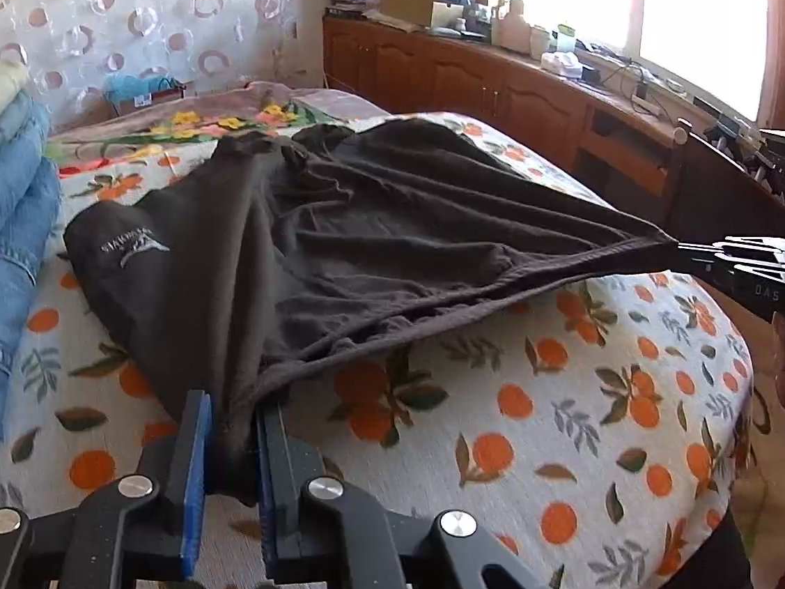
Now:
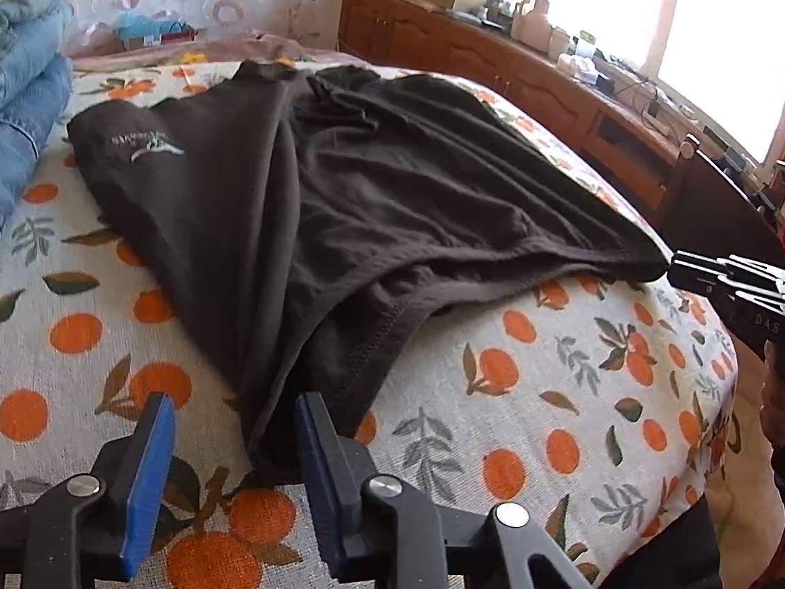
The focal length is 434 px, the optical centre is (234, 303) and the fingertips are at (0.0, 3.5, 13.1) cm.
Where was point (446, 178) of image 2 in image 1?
[423, 237]
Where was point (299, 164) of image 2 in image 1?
[275, 247]
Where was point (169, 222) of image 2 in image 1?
[154, 331]
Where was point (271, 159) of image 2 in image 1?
[240, 254]
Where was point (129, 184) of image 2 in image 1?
[121, 295]
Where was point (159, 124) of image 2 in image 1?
[145, 220]
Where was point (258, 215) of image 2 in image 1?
[226, 320]
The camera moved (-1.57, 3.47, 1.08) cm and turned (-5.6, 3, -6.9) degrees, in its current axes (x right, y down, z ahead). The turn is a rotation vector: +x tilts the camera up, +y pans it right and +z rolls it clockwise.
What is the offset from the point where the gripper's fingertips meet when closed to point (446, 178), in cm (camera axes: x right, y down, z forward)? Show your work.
In image 1: (423, 237)
Lens distortion: too large to triangulate
Depth by eye ≈ 23.0 cm
Right of the camera ≈ 12.7 cm
Down from the camera ≈ -7.5 cm
From the fingertips = (right, down, depth) - fingertips = (12.7, -7.5, 23.0) - (0.0, 3.5, 13.1) = (12.7, -11.0, 9.9) cm
Between the fingers? no
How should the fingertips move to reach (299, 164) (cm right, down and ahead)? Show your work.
In image 1: (275, 247)
Lens distortion: too large to triangulate
Depth by eye ≈ 22.5 cm
Right of the camera ≈ 3.6 cm
Down from the camera ≈ -7.5 cm
From the fingertips = (right, down, depth) - fingertips = (3.6, -7.5, 22.5) - (0.0, 3.5, 13.1) = (3.6, -11.0, 9.4) cm
Between the fingers? no
